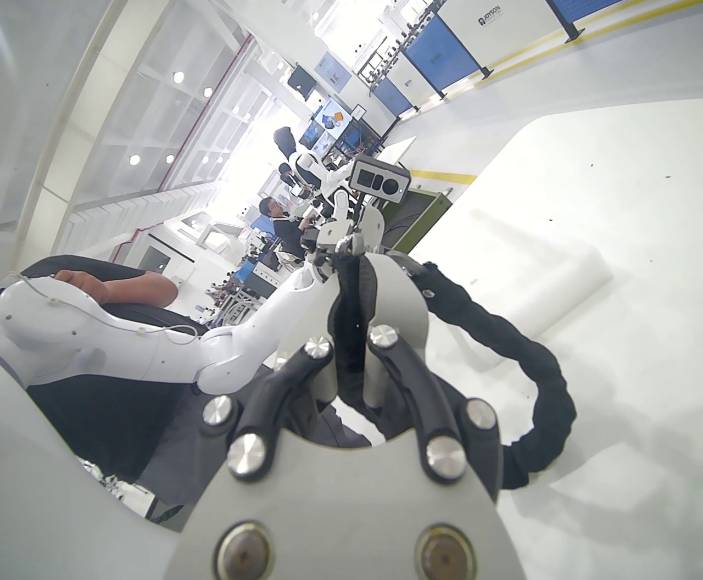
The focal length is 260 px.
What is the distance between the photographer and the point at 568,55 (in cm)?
210.5

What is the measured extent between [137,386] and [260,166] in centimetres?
656.1

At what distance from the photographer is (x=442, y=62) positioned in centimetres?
358.2

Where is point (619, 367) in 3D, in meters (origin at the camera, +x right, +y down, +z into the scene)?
(0.232, 0.077, 0.213)

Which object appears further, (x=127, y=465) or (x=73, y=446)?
(x=127, y=465)

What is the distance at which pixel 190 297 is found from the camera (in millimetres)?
5879

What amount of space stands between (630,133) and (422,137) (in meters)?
4.172

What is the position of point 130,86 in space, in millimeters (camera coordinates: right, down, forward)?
(-3457, -3023, 3799)

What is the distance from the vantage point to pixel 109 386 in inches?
20.73

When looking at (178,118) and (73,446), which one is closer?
(73,446)

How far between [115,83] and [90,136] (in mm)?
829

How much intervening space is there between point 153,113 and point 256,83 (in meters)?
2.275

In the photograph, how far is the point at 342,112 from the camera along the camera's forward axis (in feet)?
15.497

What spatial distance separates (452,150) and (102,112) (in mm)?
4721

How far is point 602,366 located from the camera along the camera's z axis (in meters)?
0.224

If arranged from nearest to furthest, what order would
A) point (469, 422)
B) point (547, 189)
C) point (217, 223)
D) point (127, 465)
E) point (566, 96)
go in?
point (469, 422)
point (547, 189)
point (127, 465)
point (566, 96)
point (217, 223)

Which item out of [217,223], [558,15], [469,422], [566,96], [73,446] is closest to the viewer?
[469,422]

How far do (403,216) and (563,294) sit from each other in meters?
0.704

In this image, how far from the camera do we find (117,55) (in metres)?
3.142

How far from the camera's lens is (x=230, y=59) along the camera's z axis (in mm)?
5288

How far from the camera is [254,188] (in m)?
6.278

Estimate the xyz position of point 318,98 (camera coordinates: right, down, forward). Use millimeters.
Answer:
(-696, -3840, 5483)

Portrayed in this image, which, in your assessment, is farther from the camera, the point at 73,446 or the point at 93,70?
the point at 93,70
